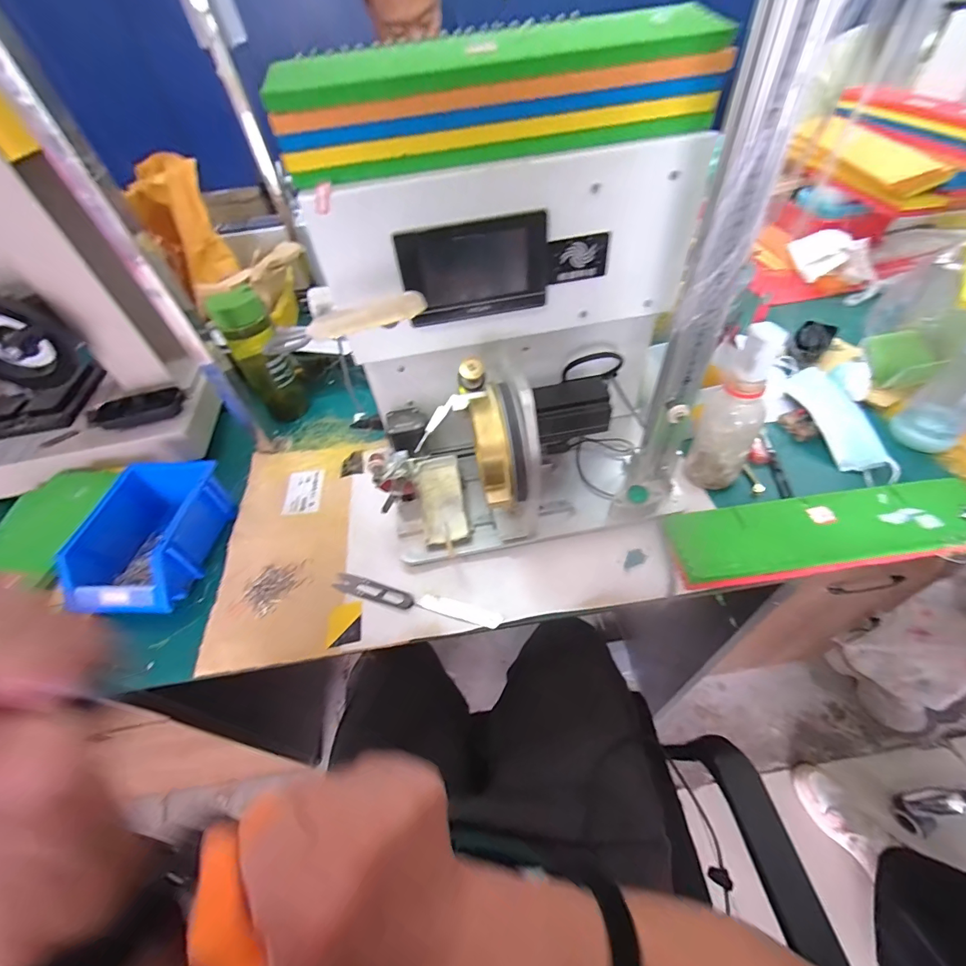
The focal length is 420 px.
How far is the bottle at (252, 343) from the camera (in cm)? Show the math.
Edges: (224, 290), (298, 419)
Physical size ≈ 22.8 cm
Apparent size = √((298 − 224)² + (419 − 290)²) = 149 px
Distance = focal length × physical size / apparent size = 420 × 22.8 / 149 = 64.3 cm
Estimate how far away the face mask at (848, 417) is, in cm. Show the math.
Edges: (810, 367), (892, 483)
Physical size ≈ 18.6 cm
Apparent size = √((892 − 810)² + (483 − 367)²) = 142 px
Distance = focal length × physical size / apparent size = 420 × 18.6 / 142 = 55.0 cm
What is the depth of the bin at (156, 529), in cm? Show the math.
Edges: (213, 461), (92, 614)
Physical size ≈ 23.5 cm
Apparent size = √((213 − 92)² + (614 − 461)²) = 195 px
Distance = focal length × physical size / apparent size = 420 × 23.5 / 195 = 50.6 cm
